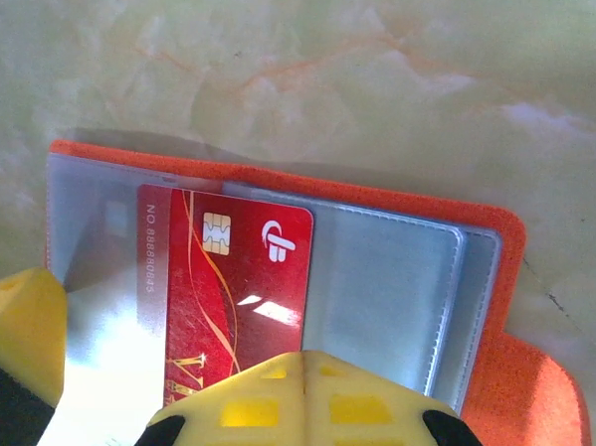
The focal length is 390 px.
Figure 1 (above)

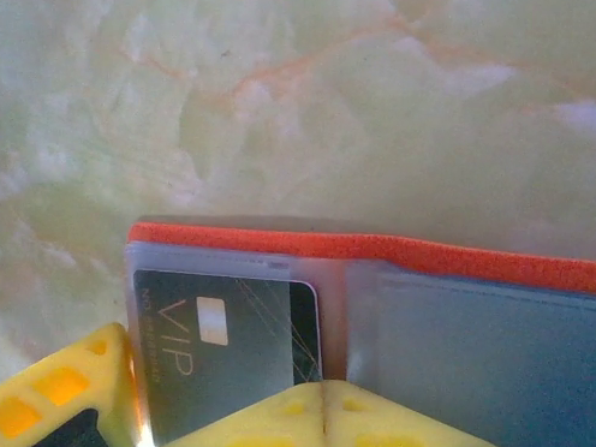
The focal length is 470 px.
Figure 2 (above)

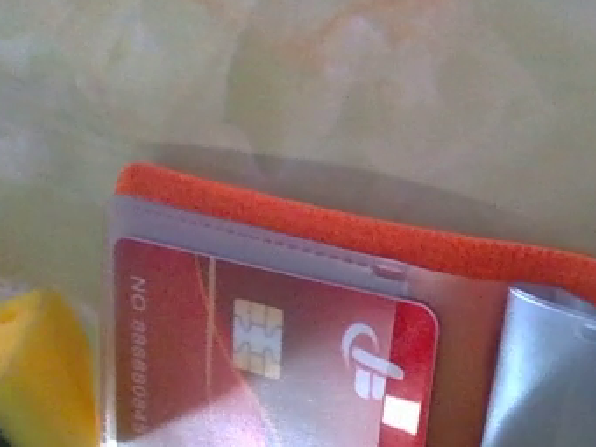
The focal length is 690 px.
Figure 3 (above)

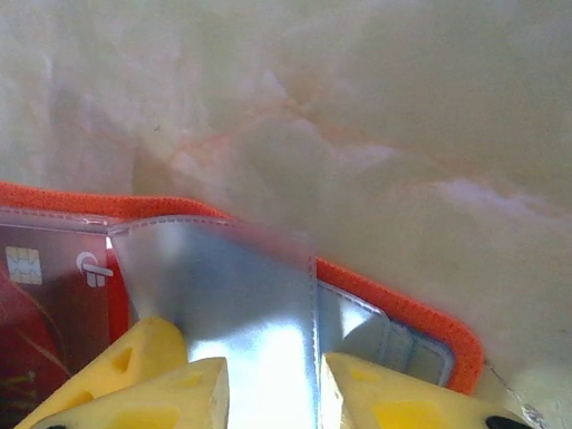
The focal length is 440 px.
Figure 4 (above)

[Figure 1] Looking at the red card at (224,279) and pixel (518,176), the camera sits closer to pixel (518,176).
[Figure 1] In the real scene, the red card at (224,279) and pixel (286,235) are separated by 24 millimetres, point to point.
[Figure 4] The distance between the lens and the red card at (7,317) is 115 millimetres.
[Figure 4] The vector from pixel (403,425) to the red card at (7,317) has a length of 105 millimetres.
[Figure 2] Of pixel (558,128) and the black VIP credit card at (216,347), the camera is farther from the black VIP credit card at (216,347).
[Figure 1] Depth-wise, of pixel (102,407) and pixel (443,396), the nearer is pixel (443,396).
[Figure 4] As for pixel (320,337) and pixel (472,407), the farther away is pixel (320,337).
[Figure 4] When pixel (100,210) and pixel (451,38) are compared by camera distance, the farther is pixel (100,210).
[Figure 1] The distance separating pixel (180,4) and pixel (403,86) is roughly 69 millimetres.
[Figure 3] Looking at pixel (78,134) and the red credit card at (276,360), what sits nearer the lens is the red credit card at (276,360).
